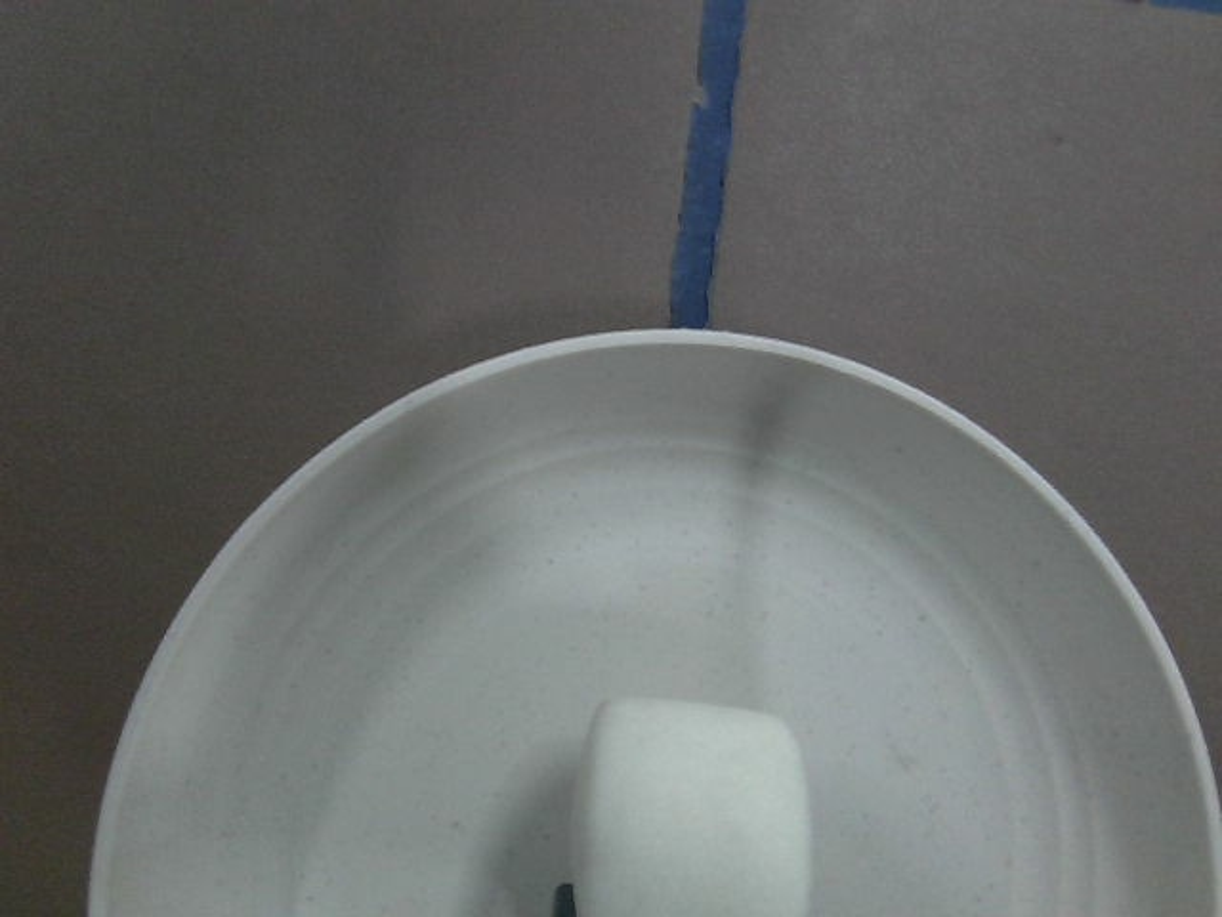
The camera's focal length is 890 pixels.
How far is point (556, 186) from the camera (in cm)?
20.0
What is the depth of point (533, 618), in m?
0.186
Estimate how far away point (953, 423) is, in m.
0.174
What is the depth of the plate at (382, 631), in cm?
16.9
